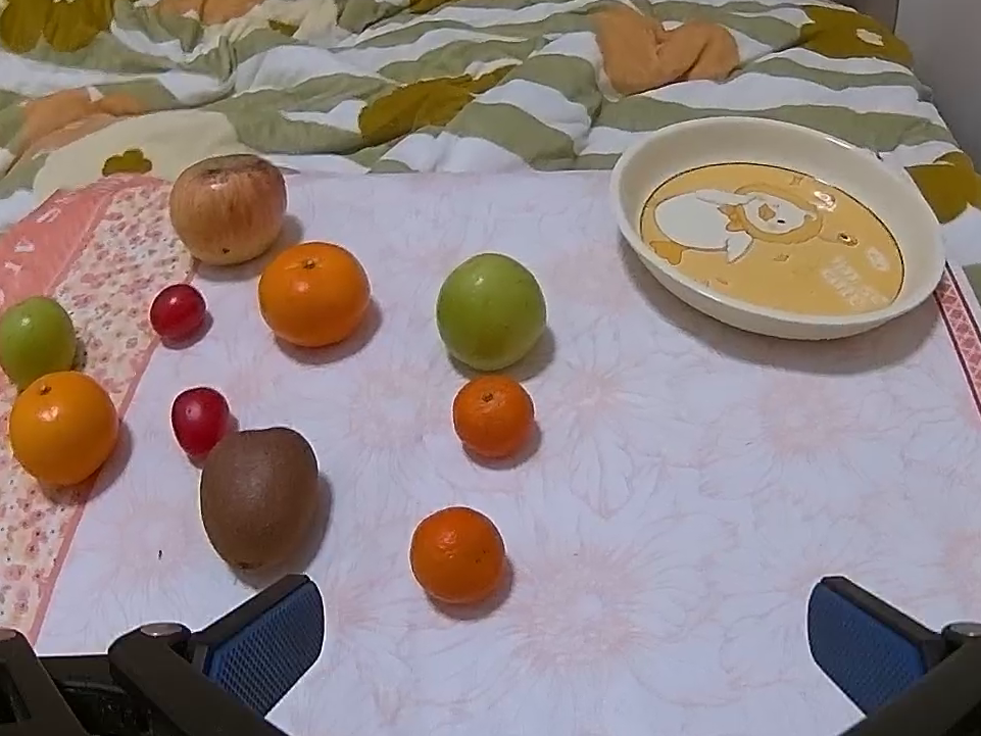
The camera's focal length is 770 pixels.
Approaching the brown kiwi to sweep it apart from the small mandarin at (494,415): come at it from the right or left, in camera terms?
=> Right.
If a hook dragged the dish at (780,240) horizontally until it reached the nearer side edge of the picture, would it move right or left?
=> Right.
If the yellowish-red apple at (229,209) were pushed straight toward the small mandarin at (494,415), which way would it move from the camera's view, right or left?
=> Right.
